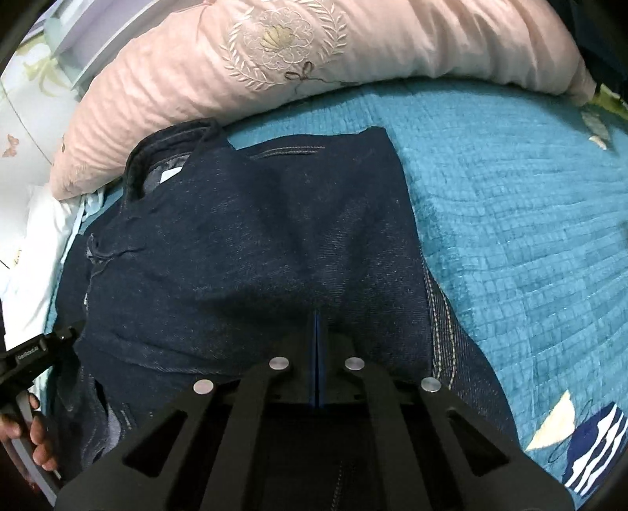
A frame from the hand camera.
Compute the depth of the spot at pixel (168, 191) in camera coordinates.
~0.155 m
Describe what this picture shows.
A dark denim garment lies folded on a blue quilted cover below a pale pink embroidered pillow, with a black gripper in the foreground and a person's fingers at the lower left.
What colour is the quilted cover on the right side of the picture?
The quilted cover is blue.
For this image, is the spot at pixel (477, 185) less than 0.2 m away from the camera?
yes
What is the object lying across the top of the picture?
A pillow with an embroidered flower
which one closer to camera, the long pink pillow at (275, 59) or the jacket at (255, 244)?
the jacket
